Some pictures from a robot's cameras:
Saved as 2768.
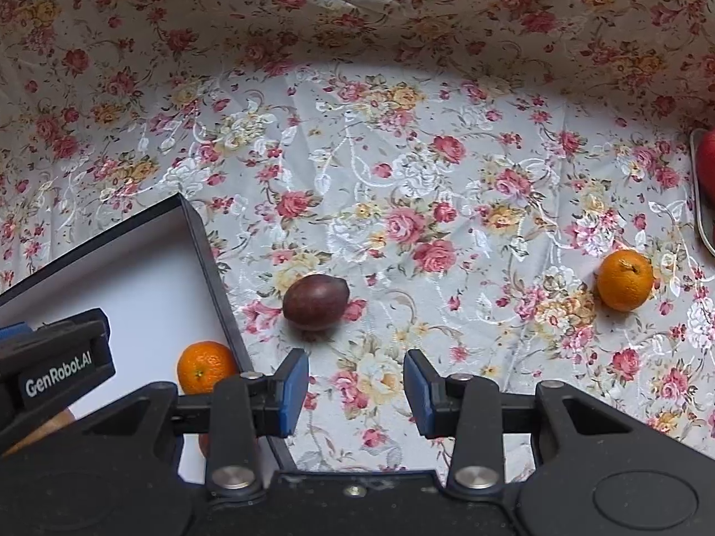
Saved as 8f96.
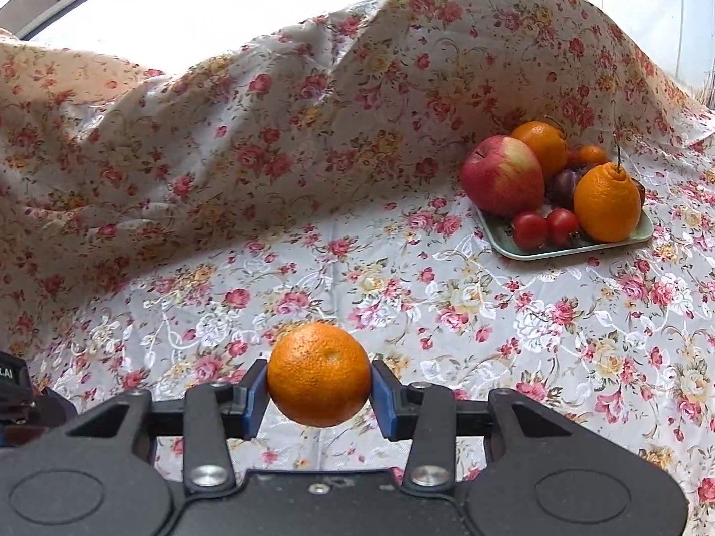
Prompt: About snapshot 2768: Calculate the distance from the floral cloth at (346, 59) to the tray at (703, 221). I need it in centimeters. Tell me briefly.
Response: Approximately 35.5 centimeters.

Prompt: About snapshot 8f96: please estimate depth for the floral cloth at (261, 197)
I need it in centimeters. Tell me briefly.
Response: About 39.4 centimeters.

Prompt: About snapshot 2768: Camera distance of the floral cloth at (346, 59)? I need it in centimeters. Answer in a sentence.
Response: The floral cloth at (346, 59) sits about 34.5 centimeters away.

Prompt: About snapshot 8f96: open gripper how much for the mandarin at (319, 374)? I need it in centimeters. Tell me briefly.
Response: Close to 3.4 centimeters.

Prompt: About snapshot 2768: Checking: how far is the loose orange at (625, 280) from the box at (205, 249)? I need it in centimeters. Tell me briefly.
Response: Around 27.7 centimeters.

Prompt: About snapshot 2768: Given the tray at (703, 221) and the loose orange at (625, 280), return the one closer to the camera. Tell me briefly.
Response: Closer: the loose orange

